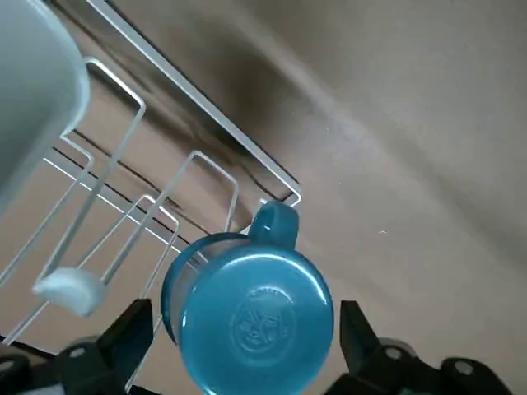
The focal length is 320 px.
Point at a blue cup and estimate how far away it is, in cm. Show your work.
Location: (248, 306)
Endpoints: (174, 342), (324, 280)
Apparent span = √((324 − 174)² + (342 − 280)²) = 162 px
Physical span ≈ 6.3 cm
Depth = focal length × physical span ÷ apparent span = 320 × 6.3 ÷ 162 = 12.4 cm
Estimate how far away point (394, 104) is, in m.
0.22
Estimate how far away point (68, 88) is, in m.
0.13
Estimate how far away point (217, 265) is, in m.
0.12
